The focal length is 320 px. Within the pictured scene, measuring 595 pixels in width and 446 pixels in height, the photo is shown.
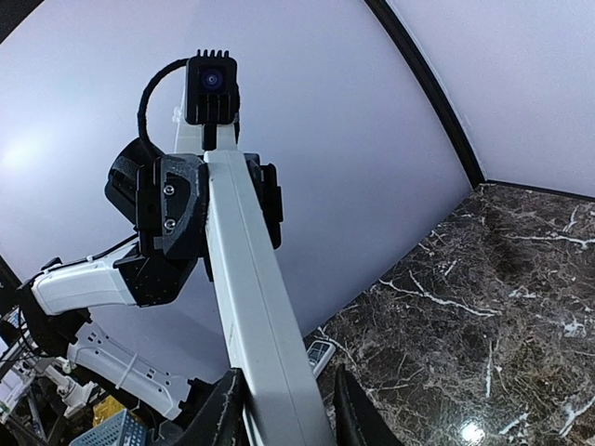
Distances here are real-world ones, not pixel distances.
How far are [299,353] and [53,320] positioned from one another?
434mm

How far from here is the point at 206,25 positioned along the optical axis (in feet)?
1.704

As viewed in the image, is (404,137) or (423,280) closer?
(423,280)

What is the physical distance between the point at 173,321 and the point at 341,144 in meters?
0.500

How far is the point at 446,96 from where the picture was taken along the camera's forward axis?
2.070 feet

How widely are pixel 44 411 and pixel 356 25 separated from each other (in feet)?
13.418

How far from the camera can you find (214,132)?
0.214 metres

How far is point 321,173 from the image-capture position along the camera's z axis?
62.8 cm

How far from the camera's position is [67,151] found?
50.4 centimetres

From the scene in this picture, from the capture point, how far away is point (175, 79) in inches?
20.83

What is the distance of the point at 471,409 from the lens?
0.298 meters

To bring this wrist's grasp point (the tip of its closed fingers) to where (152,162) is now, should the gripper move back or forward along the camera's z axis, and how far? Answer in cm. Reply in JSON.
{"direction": "forward", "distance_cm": 15.7}

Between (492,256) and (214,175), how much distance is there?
519 mm

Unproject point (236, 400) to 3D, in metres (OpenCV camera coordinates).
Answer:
(-0.014, 0.049, 0.077)

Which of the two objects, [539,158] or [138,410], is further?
[138,410]

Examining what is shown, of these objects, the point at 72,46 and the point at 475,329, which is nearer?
the point at 475,329

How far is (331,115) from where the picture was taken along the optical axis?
610 mm

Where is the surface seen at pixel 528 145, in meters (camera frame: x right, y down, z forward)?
(0.472, -0.154, 0.493)

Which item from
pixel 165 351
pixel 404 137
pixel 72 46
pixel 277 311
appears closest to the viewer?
pixel 277 311

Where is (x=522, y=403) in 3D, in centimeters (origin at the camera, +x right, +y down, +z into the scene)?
(26.8, 20.6, 25.6)

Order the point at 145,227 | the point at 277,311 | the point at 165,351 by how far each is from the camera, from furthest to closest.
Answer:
1. the point at 165,351
2. the point at 145,227
3. the point at 277,311

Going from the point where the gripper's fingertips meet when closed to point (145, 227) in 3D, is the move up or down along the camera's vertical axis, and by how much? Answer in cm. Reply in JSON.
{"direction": "up", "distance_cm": 5.0}

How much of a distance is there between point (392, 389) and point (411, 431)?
80 mm

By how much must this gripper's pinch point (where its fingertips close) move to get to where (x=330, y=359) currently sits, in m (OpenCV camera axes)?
(0.075, 0.192, 0.443)

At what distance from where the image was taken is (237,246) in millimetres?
112

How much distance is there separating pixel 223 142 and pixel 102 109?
17.71 inches

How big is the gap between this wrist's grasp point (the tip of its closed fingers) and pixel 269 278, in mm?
37
